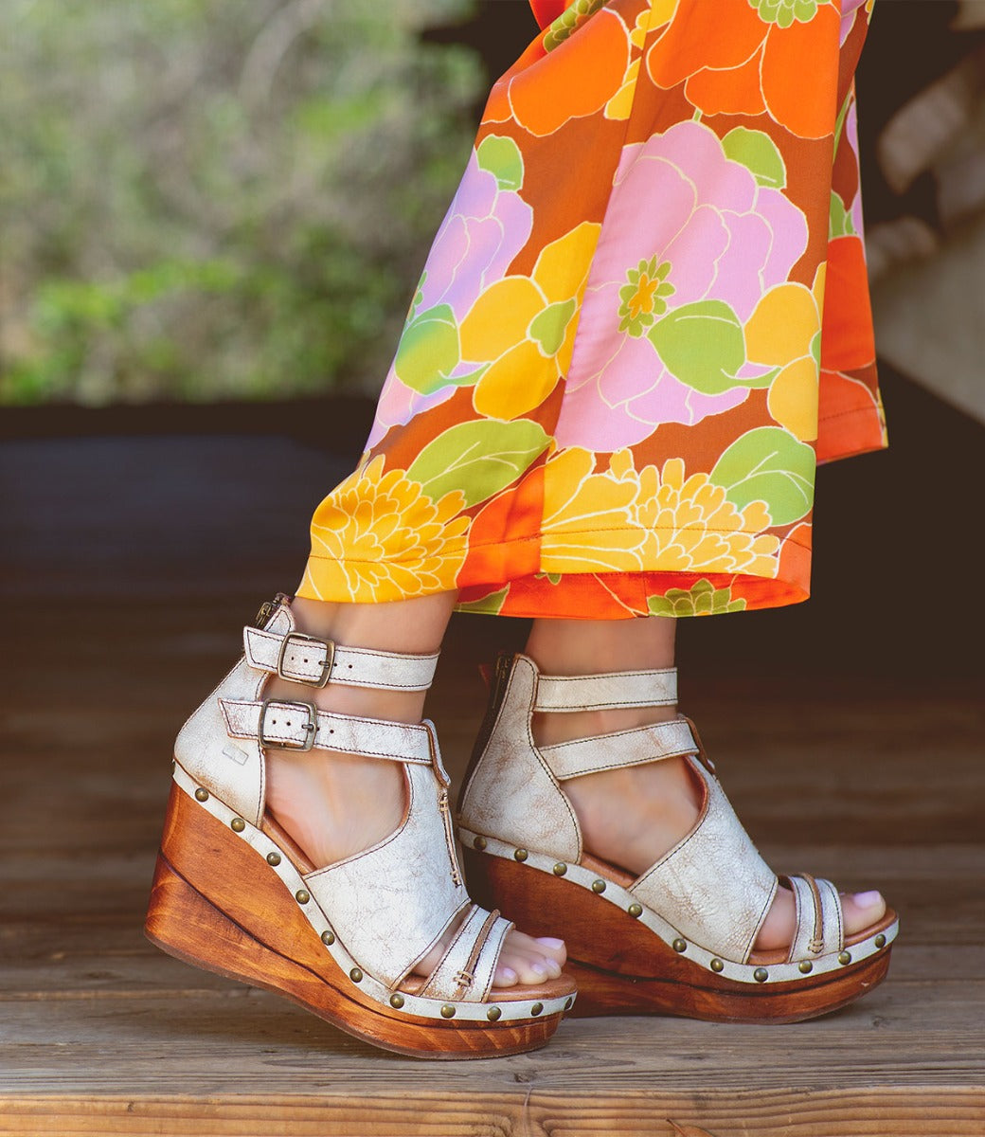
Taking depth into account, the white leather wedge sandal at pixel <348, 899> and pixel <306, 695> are 11.0 centimeters apart.
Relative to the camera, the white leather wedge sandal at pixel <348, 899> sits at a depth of 105.4 centimeters.
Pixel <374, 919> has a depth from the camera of 105.1 centimeters.
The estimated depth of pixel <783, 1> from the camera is 106.7 centimeters.
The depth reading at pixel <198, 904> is 107.5 centimeters.
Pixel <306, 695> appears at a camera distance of 107.5 centimeters.
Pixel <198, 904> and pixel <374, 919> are 9.9 centimeters apart.
